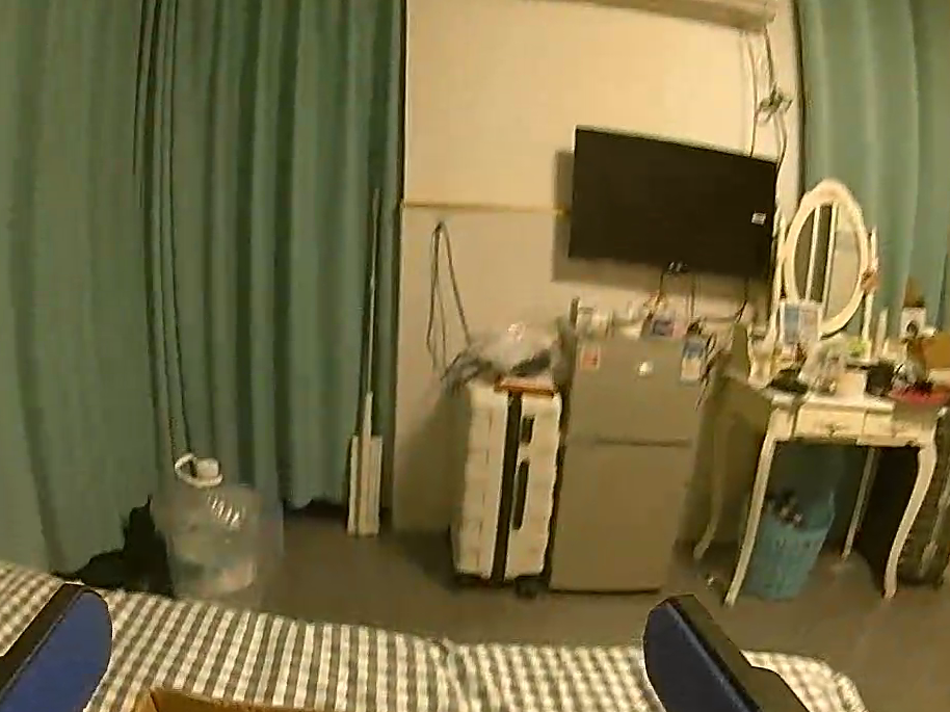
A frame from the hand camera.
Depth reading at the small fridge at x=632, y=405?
1.70m
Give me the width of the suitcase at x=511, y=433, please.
0.27m
